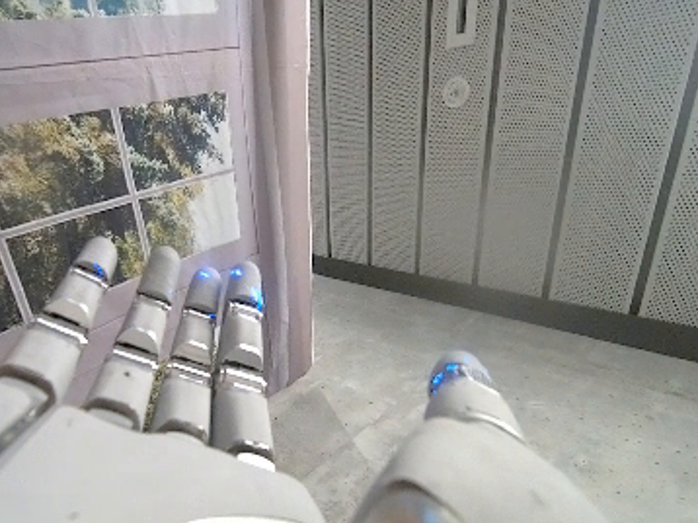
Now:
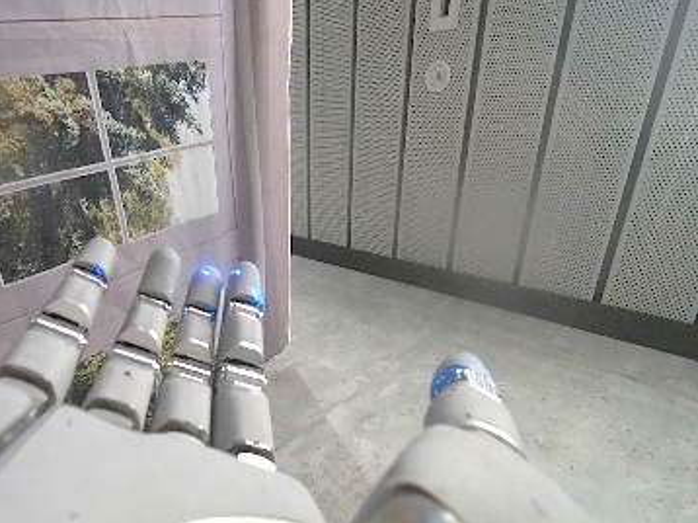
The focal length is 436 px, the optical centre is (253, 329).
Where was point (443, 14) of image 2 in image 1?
[459, 31]
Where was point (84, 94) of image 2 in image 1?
[109, 131]
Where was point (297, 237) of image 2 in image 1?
[318, 256]
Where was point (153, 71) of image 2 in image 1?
[174, 104]
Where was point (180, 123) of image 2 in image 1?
[201, 153]
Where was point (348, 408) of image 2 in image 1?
[375, 432]
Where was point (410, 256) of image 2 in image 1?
[434, 272]
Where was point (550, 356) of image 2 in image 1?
[587, 372]
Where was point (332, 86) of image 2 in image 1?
[348, 107]
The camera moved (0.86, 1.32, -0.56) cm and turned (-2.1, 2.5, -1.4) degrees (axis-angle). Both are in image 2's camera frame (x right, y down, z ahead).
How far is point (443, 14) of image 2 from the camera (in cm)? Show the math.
Same point in image 1: (459, 31)
Lens distortion: small, but non-square pixels can throw off triangulation
Depth: about 114.0 cm
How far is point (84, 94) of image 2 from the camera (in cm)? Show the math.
Same point in image 1: (109, 131)
Lens distortion: small, but non-square pixels can throw off triangulation
Depth: about 59.6 cm
